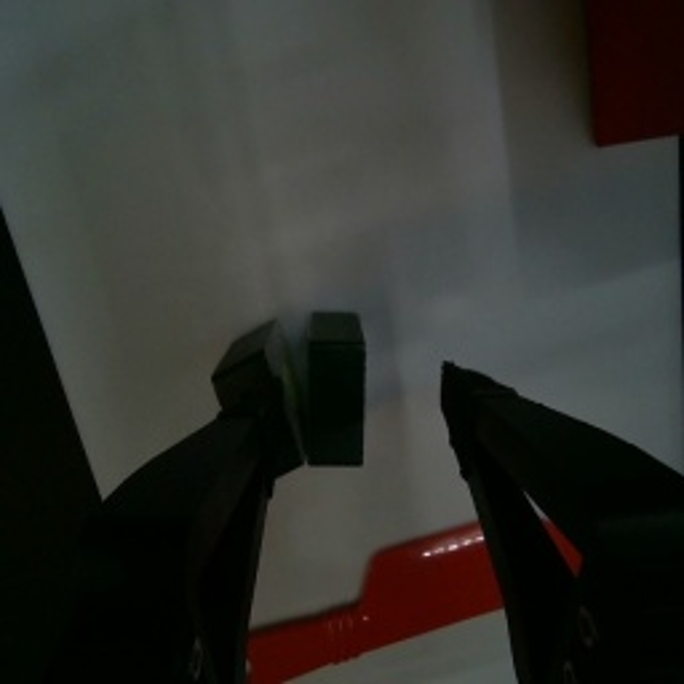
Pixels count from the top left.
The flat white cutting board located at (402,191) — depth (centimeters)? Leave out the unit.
15.7
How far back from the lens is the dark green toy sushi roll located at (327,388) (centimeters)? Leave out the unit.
14.4
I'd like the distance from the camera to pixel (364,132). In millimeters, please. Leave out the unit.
152
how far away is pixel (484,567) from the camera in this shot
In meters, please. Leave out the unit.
0.192
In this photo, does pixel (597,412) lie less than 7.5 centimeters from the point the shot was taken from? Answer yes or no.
No.
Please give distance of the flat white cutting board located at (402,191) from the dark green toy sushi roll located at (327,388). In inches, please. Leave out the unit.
2.5
